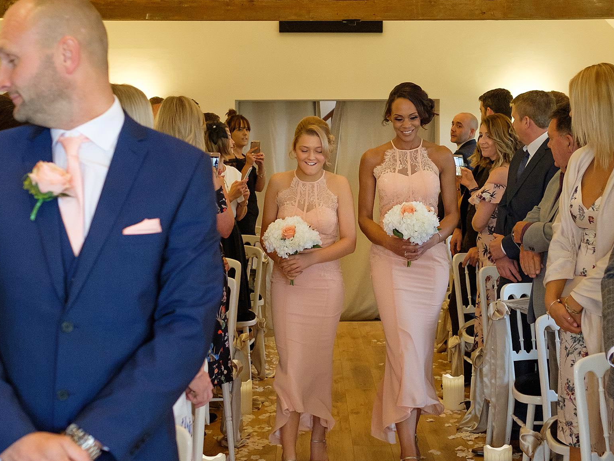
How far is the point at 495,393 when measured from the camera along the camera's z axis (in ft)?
14.1

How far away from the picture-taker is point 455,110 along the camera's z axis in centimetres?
923

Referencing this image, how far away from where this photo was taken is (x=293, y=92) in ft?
30.7

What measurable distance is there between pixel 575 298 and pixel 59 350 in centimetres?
202

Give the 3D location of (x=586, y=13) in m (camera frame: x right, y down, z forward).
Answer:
(2.43, -1.89, 7.01)

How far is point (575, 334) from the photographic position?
3.26 meters

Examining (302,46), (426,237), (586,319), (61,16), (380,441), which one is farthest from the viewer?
(302,46)

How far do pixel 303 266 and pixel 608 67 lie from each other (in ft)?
6.09

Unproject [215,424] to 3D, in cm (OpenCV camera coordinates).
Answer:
(-59, 125, 539)

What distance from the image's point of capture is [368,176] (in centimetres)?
472

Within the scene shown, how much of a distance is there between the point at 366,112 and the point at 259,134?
128 centimetres

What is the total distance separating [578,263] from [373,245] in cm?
149

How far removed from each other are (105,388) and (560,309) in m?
2.06

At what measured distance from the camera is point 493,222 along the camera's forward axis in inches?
200

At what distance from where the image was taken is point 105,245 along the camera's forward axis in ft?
5.80

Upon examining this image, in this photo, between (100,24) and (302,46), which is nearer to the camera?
(100,24)

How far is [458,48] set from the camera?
924 cm

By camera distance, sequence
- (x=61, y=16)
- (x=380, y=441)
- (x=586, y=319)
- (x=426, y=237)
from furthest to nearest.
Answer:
(x=380, y=441) → (x=426, y=237) → (x=586, y=319) → (x=61, y=16)

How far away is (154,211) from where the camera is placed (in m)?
1.81

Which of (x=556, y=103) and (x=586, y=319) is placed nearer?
(x=586, y=319)

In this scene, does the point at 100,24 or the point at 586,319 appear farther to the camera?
the point at 586,319

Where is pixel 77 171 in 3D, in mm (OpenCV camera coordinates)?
(-491, -127, 1816)

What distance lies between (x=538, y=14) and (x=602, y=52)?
2.63 m
